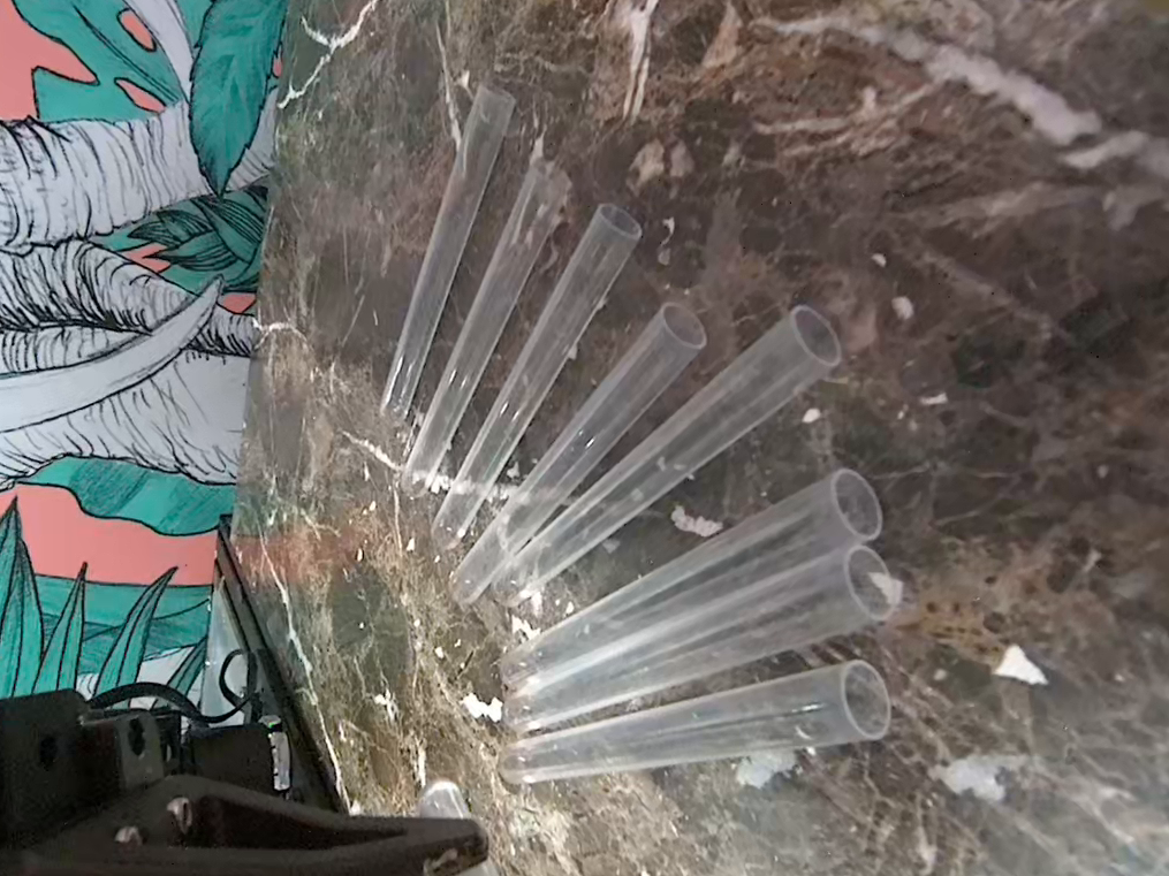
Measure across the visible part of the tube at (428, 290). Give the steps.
Real span ≈ 15.4 cm
Edges: (387, 411), (498, 90)
Span in the image = √((498 - 387)² + (411 - 90)²) = 340 px
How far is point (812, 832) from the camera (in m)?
0.178
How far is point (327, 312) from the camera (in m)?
0.493
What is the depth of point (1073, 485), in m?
0.135
